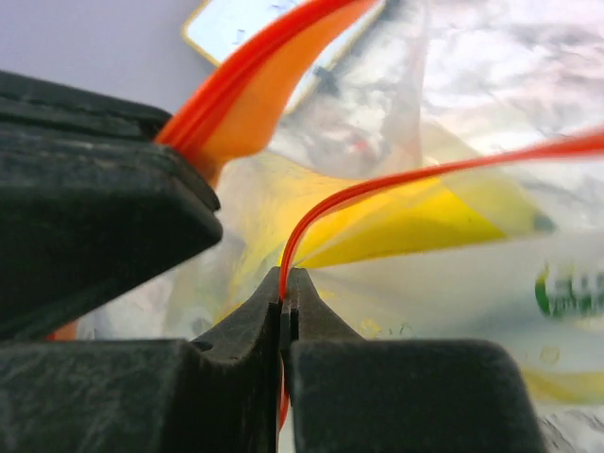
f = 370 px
What's the distance from my viewpoint to the surface at [209, 55]? Measure in cm. A rough figure will do.
52 centimetres
Which one is more in the foreground, the surface at [193, 25] or the surface at [563, 92]?
the surface at [563, 92]
Where along the depth axis is the surface at [563, 421], counting from the camera? Measure in cm. A rough figure will do.
25 centimetres
what depth is the surface at [236, 314] at
Measure in cm. A rough figure will do.
10 centimetres
